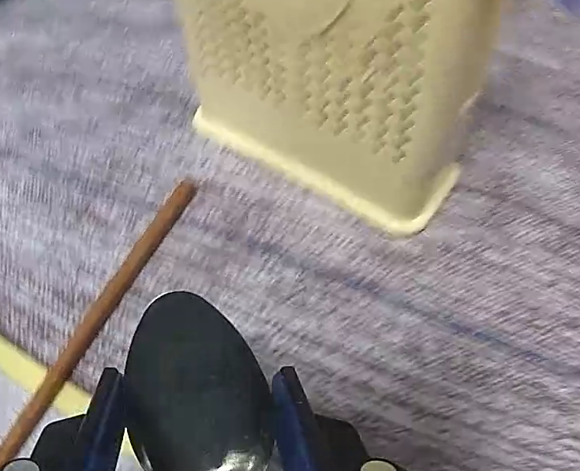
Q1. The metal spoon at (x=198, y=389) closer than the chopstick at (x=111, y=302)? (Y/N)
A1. Y.

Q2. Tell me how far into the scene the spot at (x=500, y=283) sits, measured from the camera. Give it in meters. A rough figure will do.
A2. 0.19

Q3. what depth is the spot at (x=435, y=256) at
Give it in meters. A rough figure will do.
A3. 0.20

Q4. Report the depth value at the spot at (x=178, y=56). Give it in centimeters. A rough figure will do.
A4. 30

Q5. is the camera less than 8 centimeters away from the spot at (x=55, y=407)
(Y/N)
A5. N.

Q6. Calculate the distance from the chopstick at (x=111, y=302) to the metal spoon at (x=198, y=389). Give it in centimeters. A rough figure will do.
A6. 8

